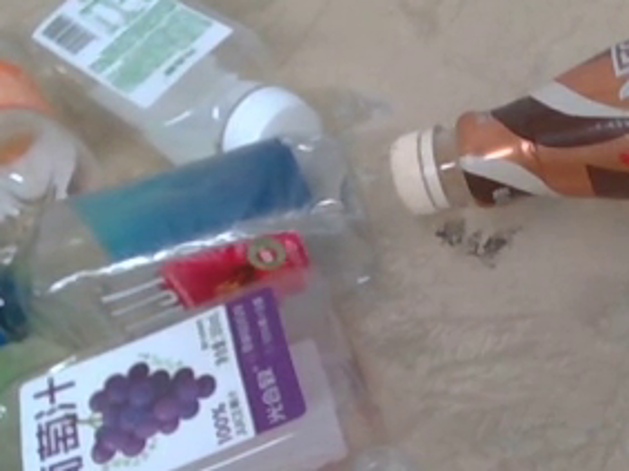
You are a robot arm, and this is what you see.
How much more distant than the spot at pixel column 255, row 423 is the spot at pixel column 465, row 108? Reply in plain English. I'd say 10.4 cm.
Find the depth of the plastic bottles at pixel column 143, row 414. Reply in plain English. 29.0 cm, roughly.
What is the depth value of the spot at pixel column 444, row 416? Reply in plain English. About 30.1 cm.
